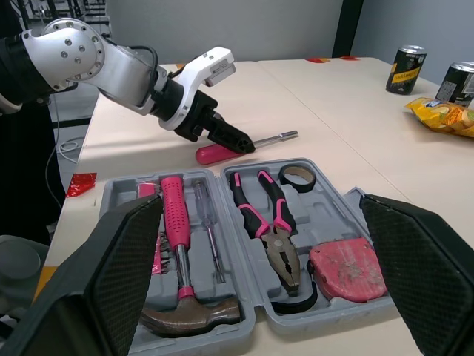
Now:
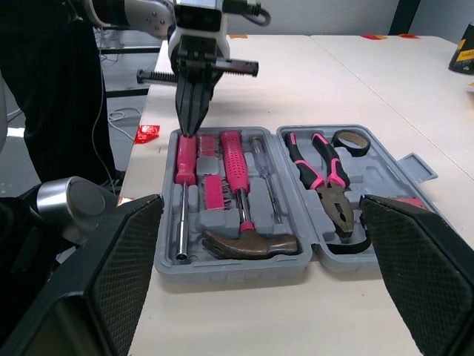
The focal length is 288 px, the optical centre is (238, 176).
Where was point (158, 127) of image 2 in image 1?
[94, 174]
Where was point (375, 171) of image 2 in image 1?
[322, 207]
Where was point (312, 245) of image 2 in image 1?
[256, 308]
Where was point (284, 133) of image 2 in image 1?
[229, 173]
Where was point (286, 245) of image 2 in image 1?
[228, 311]
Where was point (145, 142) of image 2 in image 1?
[79, 194]
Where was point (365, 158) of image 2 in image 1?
[312, 193]
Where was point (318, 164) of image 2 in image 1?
[264, 205]
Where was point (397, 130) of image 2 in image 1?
[342, 159]
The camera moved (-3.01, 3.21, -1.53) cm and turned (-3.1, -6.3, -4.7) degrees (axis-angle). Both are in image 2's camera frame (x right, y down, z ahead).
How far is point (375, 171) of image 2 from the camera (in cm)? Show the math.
In image 1: (322, 207)
Lens distortion: small
Corrected for the turn = (322, 207) rotated by (3.1, 6.3, 4.7) degrees = (355, 201)
Disparity in y = 201 − 171 = 30 px
Pixels from centre = 201 − 176 = 25 px
Depth = (focal length × move down − pixels from centre × move ahead) / disparity = (288 × 3.21 − 25 × (-1.53)) / 30 = (924.48 − (-38.25)) / 30 = 962.73 / 30 = 32.1 cm
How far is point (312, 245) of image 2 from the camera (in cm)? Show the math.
In image 1: (256, 308)
Lens distortion: small
Corrected for the turn = (256, 308) rotated by (3.1, 6.3, 4.7) degrees = (277, 293)
Disparity in y = 293 − 245 = 48 px
Pixels from centre = 293 − 176 = 117 px
Depth = (focal length × move down − pixels from centre × move ahead) / disparity = (288 × 3.21 − 117 × (-1.53)) / 48 = (924.48 − (-179.01)) / 48 = 1103.49 / 48 = 23.0 cm
